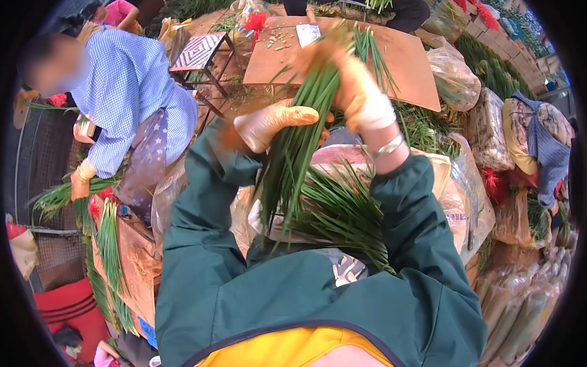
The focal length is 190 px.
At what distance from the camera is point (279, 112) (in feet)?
0.801

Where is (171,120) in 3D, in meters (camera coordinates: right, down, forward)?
(-0.424, -0.218, 0.534)

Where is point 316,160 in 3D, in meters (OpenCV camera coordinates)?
(0.055, -0.056, 0.462)

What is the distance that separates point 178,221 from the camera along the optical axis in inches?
10.33

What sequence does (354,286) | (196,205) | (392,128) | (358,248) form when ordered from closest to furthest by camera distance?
(354,286), (392,128), (196,205), (358,248)

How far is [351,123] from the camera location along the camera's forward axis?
24.6 centimetres

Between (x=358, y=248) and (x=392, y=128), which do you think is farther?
(x=358, y=248)

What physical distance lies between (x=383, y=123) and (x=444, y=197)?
0.444 meters

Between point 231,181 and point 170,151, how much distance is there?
48.7 centimetres

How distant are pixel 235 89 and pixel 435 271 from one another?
1.160 m

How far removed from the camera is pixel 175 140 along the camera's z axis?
574 millimetres

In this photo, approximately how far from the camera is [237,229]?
61.1 cm

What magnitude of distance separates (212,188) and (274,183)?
3.95 inches

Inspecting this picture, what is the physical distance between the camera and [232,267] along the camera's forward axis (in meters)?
0.259

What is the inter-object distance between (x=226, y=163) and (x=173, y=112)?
0.491 m

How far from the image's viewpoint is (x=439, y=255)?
0.192 meters

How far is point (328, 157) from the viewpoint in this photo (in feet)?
1.482

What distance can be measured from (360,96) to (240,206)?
1.679ft

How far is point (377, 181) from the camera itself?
0.284 metres

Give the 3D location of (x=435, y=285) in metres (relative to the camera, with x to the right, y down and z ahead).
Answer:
(0.172, 0.124, 0.158)

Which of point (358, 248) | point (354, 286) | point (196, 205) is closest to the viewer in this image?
point (354, 286)

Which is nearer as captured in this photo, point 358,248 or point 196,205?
point 196,205
